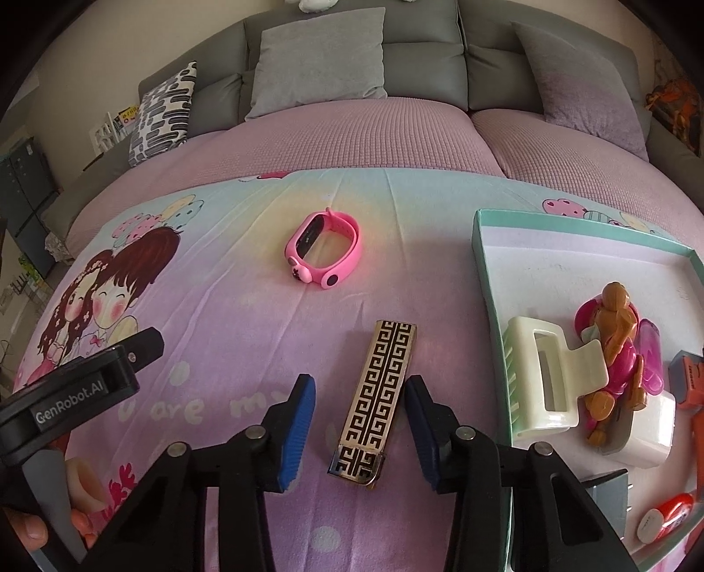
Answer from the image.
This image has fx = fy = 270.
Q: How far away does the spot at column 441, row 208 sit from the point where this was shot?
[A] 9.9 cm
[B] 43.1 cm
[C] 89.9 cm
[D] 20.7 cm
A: D
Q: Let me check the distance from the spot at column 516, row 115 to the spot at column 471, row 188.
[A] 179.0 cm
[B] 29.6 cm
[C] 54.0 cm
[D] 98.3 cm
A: C
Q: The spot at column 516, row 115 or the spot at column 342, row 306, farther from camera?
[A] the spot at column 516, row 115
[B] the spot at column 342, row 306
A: A
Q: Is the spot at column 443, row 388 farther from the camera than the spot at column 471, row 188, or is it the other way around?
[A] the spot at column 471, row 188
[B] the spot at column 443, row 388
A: A
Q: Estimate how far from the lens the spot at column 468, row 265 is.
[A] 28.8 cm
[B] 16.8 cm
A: B
